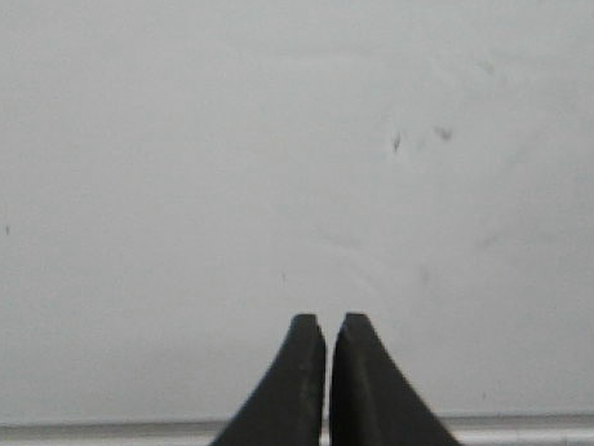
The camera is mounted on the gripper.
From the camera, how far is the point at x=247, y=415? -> Approximately 3.2 inches.
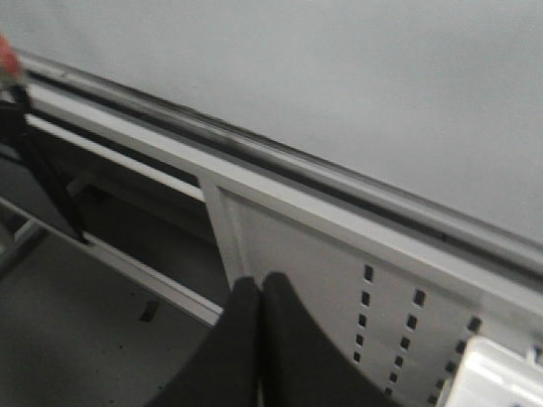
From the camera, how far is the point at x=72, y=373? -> Approximately 42.9 inches.
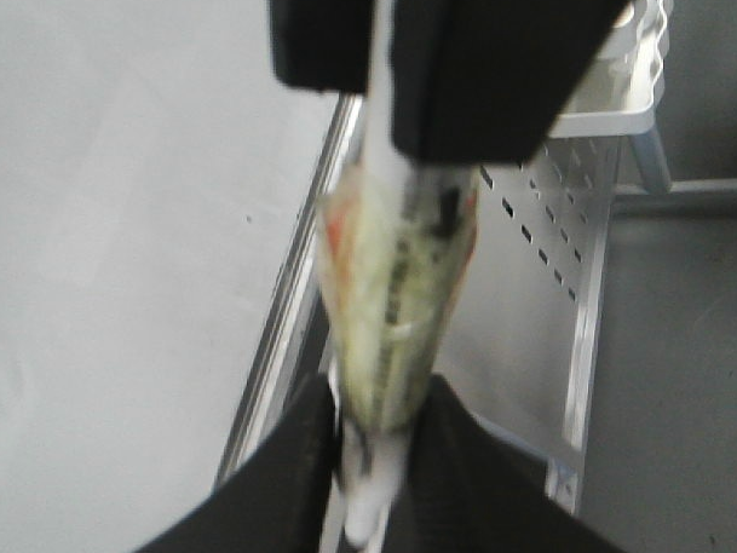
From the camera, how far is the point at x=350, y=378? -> Approximately 3.8 inches.
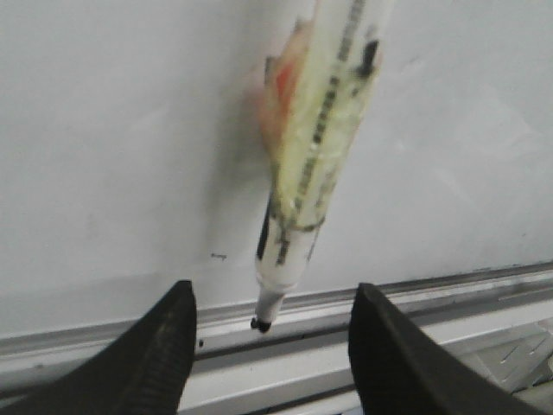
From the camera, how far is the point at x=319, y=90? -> Approximately 3.3 inches.
